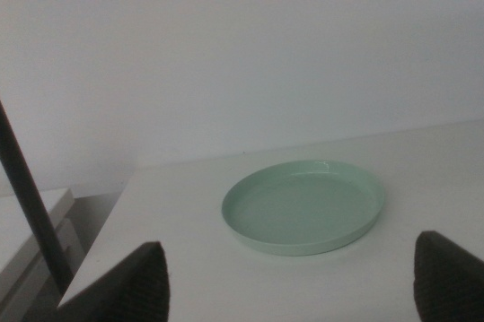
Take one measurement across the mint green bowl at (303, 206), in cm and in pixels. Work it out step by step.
Physical size: about 17.6 cm
Opposite edges: (222, 208), (380, 208)
Size in pixels = 380 - 222 = 158 px
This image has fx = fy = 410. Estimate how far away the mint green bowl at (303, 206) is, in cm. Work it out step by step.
Distance = focal length * physical size / size in pixels = 410 * 17.6 / 158 = 45.7 cm
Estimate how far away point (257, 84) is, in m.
0.588
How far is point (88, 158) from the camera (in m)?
0.626
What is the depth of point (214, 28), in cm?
54.9
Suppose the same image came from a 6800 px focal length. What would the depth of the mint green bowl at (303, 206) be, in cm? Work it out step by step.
Distance = focal length * physical size / size in pixels = 6800 * 17.6 / 158 = 757.5 cm
